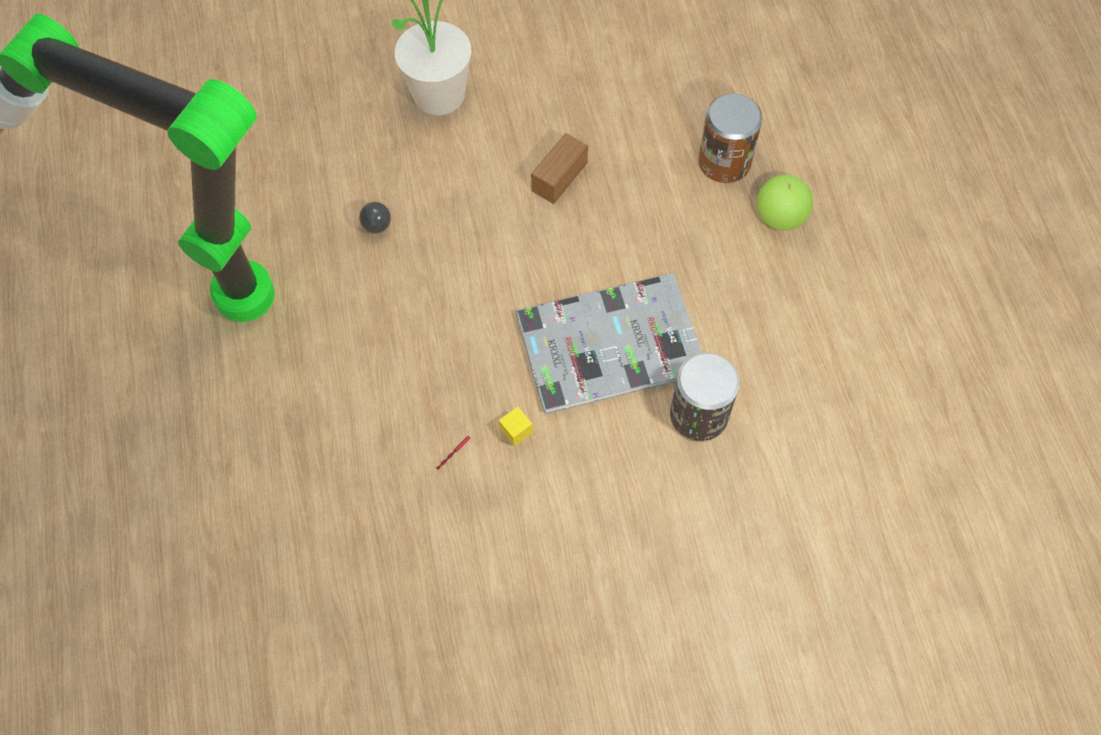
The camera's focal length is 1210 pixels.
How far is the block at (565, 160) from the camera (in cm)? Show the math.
Actual size ≈ 9.4 cm
Endpoints: (537, 195), (581, 141)
Size in pixels = √((581 − 537)² + (195 − 141)²) = 70 px
Depth = focal length × actual size / size in pixels = 1210 × 9.4 / 70 = 162.5 cm
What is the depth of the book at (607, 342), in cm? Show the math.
Actual size ≈ 21.5 cm
Endpoints: (529, 362), (690, 322)
Size in pixels = √((690 − 529)² + (362 − 322)²) = 166 px
Depth = focal length × actual size / size in pixels = 1210 × 21.5 / 166 = 156.7 cm
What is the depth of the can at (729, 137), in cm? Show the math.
Actual size ≈ 12.2 cm
Endpoints: (721, 181), (738, 94)
Size in pixels = √((738 − 721)² + (181 − 94)²) = 89 px
Depth = focal length × actual size / size in pixels = 1210 × 12.2 / 89 = 165.9 cm
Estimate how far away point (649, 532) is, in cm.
146.0
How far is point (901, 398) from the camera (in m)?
1.532
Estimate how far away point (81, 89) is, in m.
1.296
